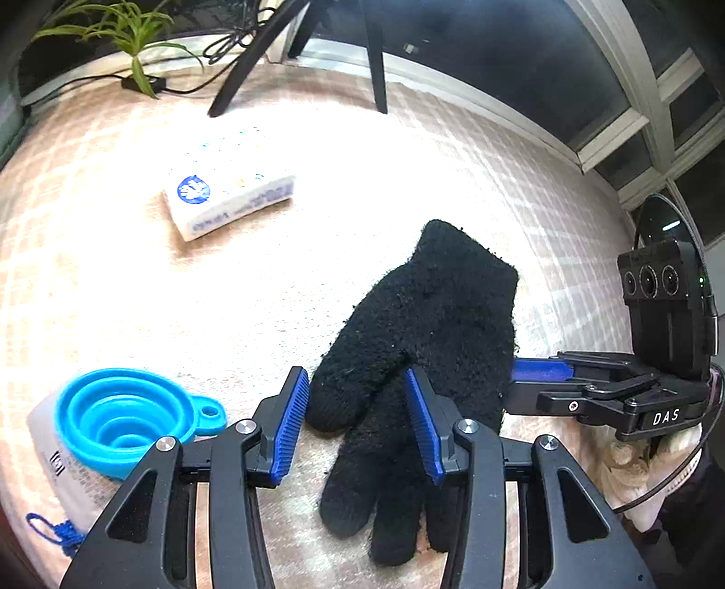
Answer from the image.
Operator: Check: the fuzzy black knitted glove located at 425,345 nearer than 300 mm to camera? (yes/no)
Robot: Yes
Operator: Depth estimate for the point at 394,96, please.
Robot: 272 mm
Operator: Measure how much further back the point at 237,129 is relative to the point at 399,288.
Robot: 26 mm
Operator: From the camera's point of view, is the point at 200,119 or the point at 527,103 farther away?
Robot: The point at 527,103
